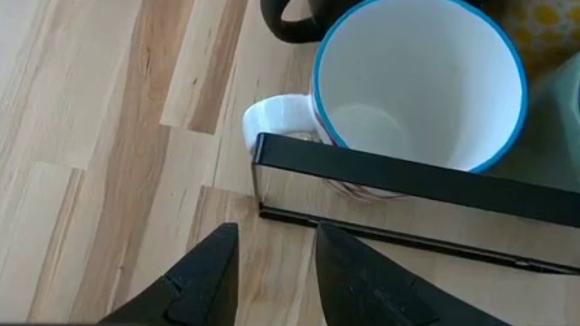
> gripper to the blue-rimmed mug at (418,82): go left or go right? Answer in JSON.
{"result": "right"}
> What is the up/down distance the TCP must travel in the tool frame to align with the blue-rimmed mug at (418,82)? I need it in cm. Answer in JSON. Use signs: + is up.
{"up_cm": 2.3}
> How far is the blue-rimmed mug at (418,82) in front of your fingers, counting only the gripper's forward direction? I need it in cm. Answer in JSON.
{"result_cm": 12.5}
